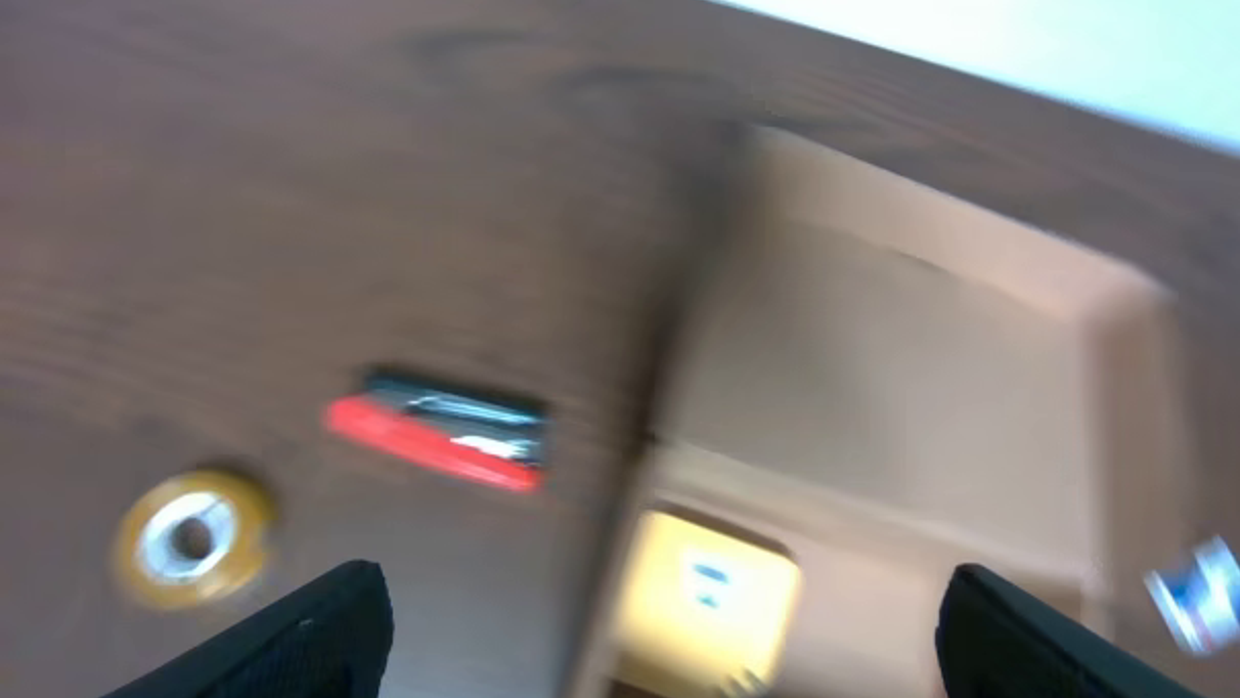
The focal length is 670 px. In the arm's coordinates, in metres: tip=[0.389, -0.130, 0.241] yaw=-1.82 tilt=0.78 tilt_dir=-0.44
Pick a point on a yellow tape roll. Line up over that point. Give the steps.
Yellow tape roll: pixel (189, 545)
Spot straight below the gripper: (562, 580)
Offset right in the picture ≈ -0.170 m
Offset up in the picture ≈ 0.012 m
Picture right, in the arm's axes = (cos(yaw), sin(yaw)) = (cos(-1.82), sin(-1.82)) = (-0.247, -0.969)
Picture up, in the arm's axes = (-sin(yaw), cos(yaw)) = (0.969, -0.247)
Move = offset right · picture right + offset up · picture up = -0.170 · (-0.247, -0.969) + 0.012 · (0.969, -0.247) = (0.054, 0.162) m
New position = tip + move = (0.389, -0.130) + (0.054, 0.162) = (0.443, 0.032) m
Length of the move = √(0.054² + 0.162²) = 0.171 m
Lined up to begin with (within 0.02 m)? 0.171 ≥ 0.02, so no
